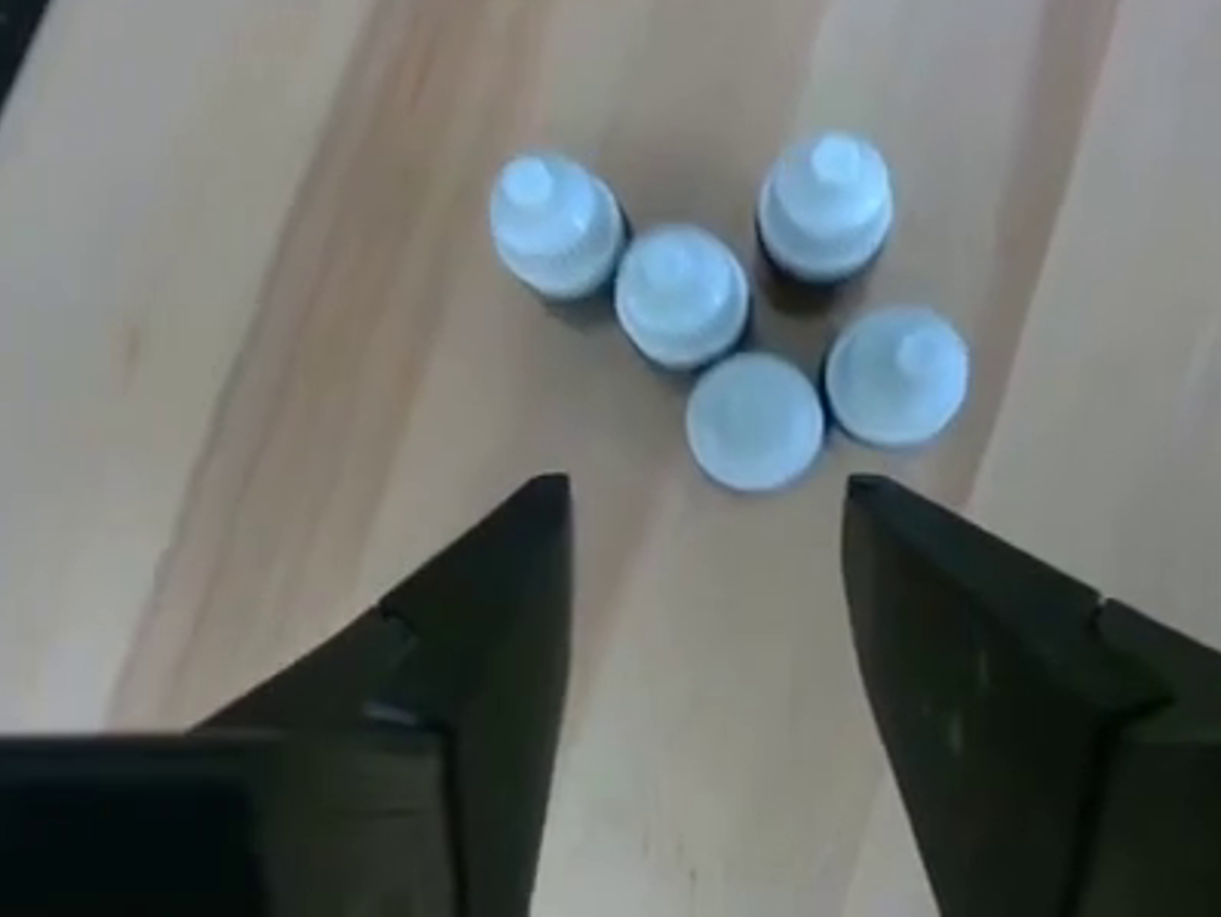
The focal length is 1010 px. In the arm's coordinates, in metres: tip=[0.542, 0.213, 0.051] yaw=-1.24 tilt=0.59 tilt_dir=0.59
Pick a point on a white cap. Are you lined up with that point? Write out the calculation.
White cap: at (756, 400)
Where the gripper would land: (750, 545)
Offset right in the image ≈ 0.003 m
Offset up in the image ≈ 0.017 m
Image right, in the arm's axes = (cos(yaw), sin(yaw)) = (cos(-1.24), sin(-1.24)) = (0.325, -0.946)
Image up, in the arm's axes = (-sin(yaw), cos(yaw)) = (0.946, 0.325)
Move = offset right * image right + offset up * image up = 0.003 * (0.325, -0.946) + 0.017 * (0.946, 0.325) = (0.017, 0.003) m
Goal = tip + move = (0.542, 0.213) + (0.017, 0.003) = (0.559, 0.216) m
Distance to move = sqrt(0.017^2 + 0.003^2) = 0.017 m
Lined up (within 0.02 m)? 0.017 < 0.02, so yes
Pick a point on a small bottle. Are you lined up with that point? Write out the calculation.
Small bottle: at (682, 277)
Where the gripper would land: (750, 545)
Offset right in the image ≈ -0.006 m
Offset up in the image ≈ 0.032 m
Image right, in the arm's axes = (cos(yaw), sin(yaw)) = (cos(-1.24), sin(-1.24)) = (0.325, -0.946)
Image up, in the arm's axes = (-sin(yaw), cos(yaw)) = (0.946, 0.325)
Move = offset right * image right + offset up * image up = -0.006 * (0.325, -0.946) + 0.032 * (0.946, 0.325) = (0.028, 0.016) m
Goal = tip + move = (0.542, 0.213) + (0.028, 0.016) = (0.570, 0.229) m
Distance to move = sqrt(0.028^2 + 0.016^2) = 0.032 m
Lined up (within 0.02 m)? 0.032 >= 0.02, so no
